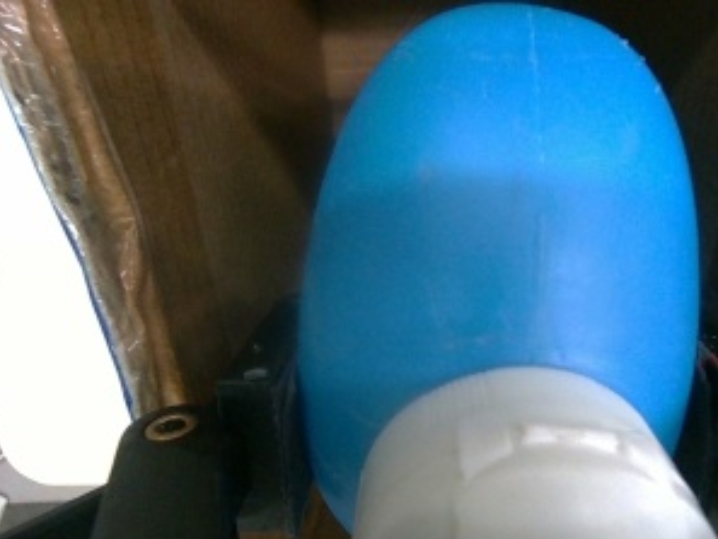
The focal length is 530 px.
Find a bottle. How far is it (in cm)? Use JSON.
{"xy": [499, 317], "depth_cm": 6.3}
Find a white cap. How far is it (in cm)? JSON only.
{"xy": [523, 487], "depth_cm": 5.0}
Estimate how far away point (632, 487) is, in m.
0.05
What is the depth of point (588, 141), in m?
0.06
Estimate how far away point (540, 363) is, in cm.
6.4
